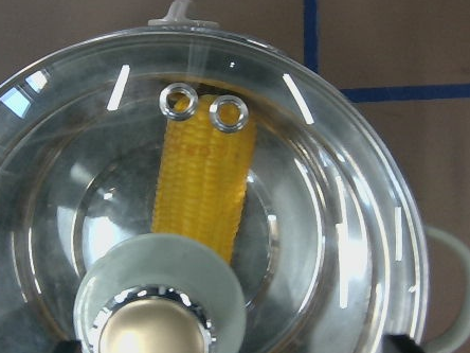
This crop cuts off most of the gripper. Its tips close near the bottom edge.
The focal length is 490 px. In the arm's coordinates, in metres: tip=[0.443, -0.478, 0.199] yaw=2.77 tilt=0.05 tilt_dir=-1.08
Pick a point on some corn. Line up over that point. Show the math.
Corn: pixel (204, 160)
Going straight down, the gripper lands at: (226, 318)
Error right in the image ≈ -0.008 m
Error up in the image ≈ 0.055 m
Image right, in the arm's axes = (cos(yaw), sin(yaw)) = (cos(2.77), sin(2.77)) = (-0.932, 0.363)
Image up, in the arm's axes = (-sin(yaw), cos(yaw)) = (-0.363, -0.932)
Move = error right × image right + error up × image up = -0.008 × (-0.932, 0.363) + 0.055 × (-0.363, -0.932) = (-0.013, -0.054) m
New position = tip + move = (0.443, -0.478) + (-0.013, -0.054) = (0.430, -0.532) m
Length of the move = √((-0.013)² + (-0.054)²) = 0.056 m
Lined up before the move (within 0.02 m)? 0.056 ≥ 0.02, so no
